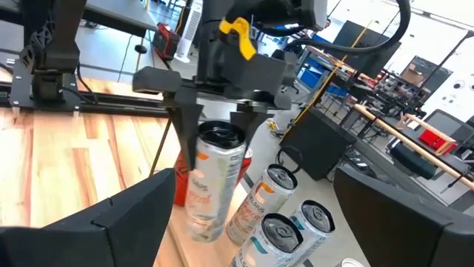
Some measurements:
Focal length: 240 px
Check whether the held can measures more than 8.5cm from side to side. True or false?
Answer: False.
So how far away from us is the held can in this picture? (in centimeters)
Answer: 26.9
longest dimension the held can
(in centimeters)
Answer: 15.7
